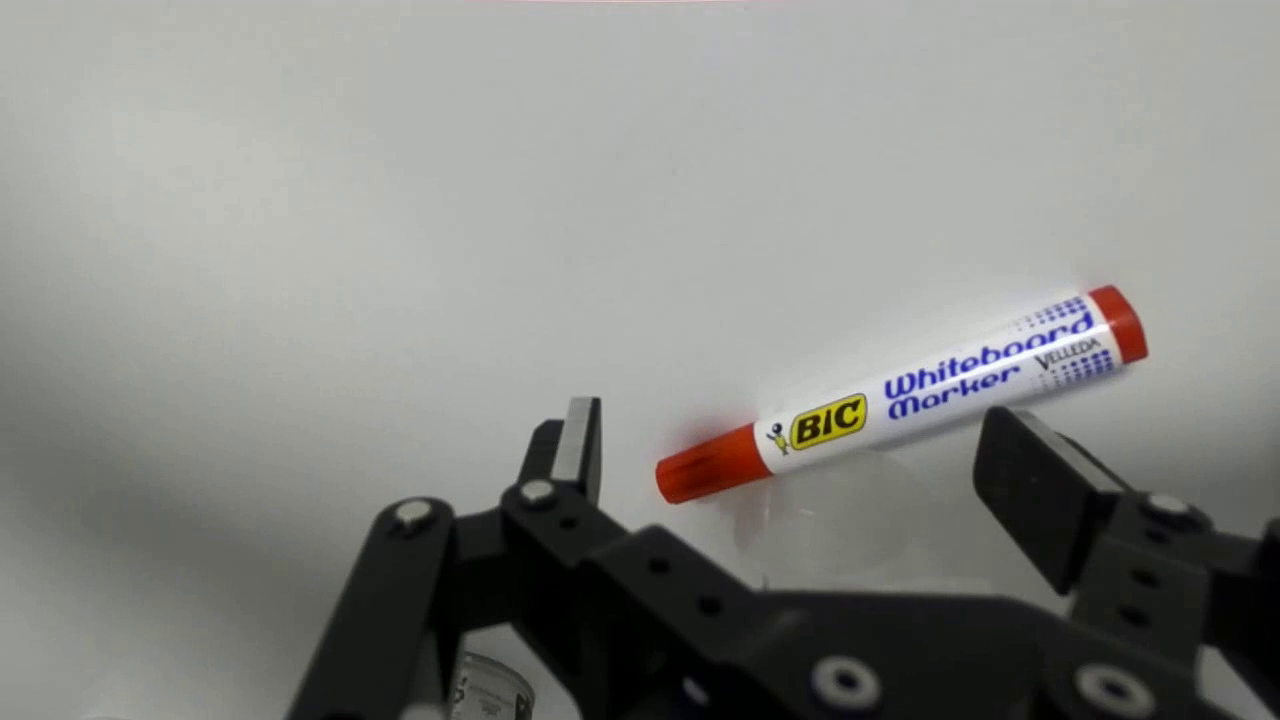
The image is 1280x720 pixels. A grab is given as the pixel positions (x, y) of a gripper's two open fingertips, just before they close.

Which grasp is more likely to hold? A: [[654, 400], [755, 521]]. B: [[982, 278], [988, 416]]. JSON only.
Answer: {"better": "B", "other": "off_balance"}

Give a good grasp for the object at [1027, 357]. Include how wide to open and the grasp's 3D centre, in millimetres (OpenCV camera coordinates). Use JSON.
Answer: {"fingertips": [[915, 276], [1004, 433]], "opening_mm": 65, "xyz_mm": [93, 0, 191]}

